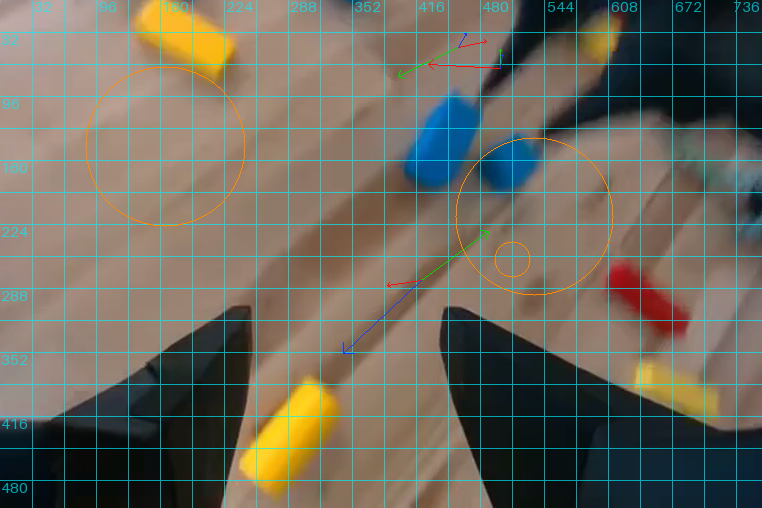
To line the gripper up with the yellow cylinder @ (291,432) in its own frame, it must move 132mm down.
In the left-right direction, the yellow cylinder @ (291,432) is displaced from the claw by 22mm left.
